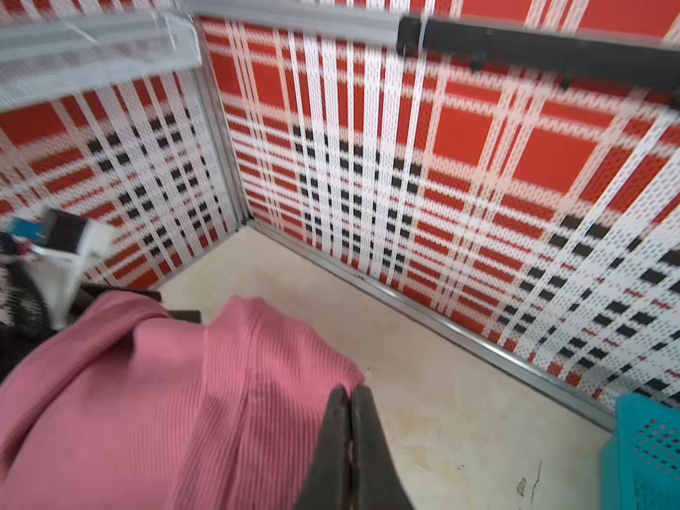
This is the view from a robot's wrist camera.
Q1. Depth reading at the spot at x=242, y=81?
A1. 0.547 meters

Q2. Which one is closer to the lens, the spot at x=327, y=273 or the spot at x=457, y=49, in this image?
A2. the spot at x=457, y=49

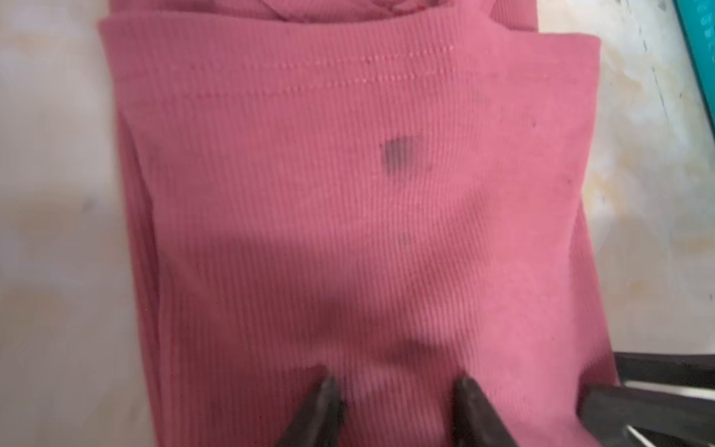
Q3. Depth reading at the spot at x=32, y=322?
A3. 0.083 meters

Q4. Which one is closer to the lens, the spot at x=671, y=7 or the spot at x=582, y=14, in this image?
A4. the spot at x=582, y=14

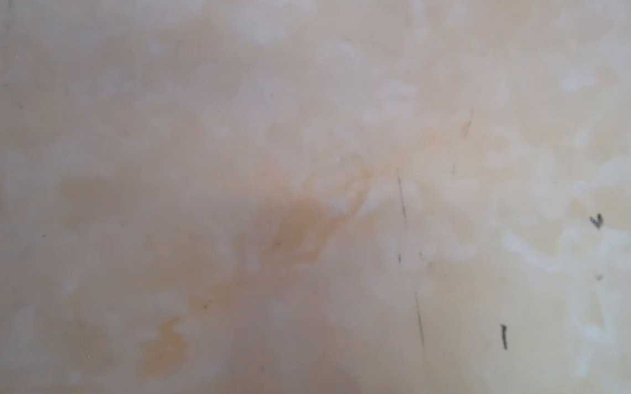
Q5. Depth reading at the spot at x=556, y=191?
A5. 0.110 meters

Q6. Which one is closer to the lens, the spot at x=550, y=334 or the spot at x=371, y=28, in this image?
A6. the spot at x=550, y=334

